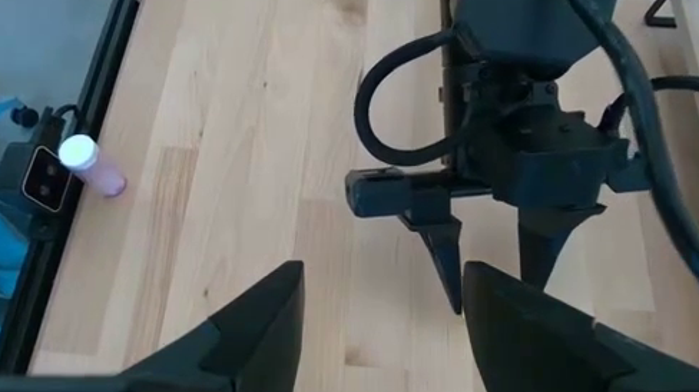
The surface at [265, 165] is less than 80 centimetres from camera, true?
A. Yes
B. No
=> A
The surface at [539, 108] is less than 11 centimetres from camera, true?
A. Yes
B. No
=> B
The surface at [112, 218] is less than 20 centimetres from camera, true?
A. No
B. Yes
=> A
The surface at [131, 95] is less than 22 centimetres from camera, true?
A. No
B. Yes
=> A
